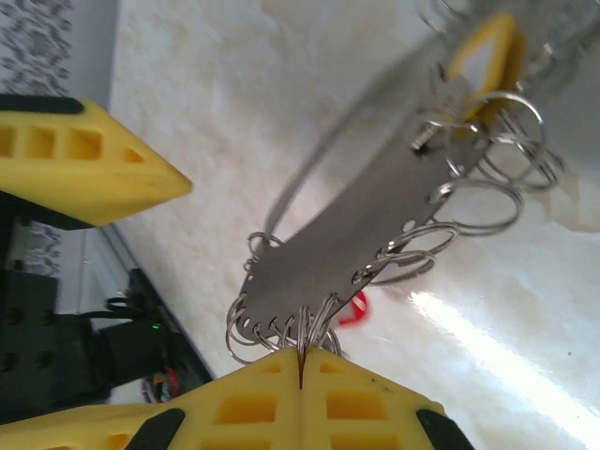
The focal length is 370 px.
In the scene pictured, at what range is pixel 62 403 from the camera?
0.31m

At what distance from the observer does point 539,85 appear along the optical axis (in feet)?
0.48

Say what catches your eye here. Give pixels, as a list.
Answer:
- keyring (375, 216)

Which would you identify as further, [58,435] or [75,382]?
[75,382]

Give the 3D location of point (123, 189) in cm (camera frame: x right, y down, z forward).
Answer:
(-5.7, -1.3, 11.8)

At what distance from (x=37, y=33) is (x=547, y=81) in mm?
553

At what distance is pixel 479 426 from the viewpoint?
0.573 feet

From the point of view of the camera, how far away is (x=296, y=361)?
0.08 m

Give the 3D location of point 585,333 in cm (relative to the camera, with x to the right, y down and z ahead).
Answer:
(11.1, 4.1, 14.2)

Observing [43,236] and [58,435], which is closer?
[58,435]

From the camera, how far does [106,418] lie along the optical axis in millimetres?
95

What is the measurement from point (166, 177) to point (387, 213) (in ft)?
0.23

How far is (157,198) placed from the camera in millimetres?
126

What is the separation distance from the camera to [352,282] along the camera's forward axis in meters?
0.12

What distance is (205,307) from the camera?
0.35 metres

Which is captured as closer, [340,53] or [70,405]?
[340,53]

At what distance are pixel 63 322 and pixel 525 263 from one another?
37.1cm

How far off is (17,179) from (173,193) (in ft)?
0.14
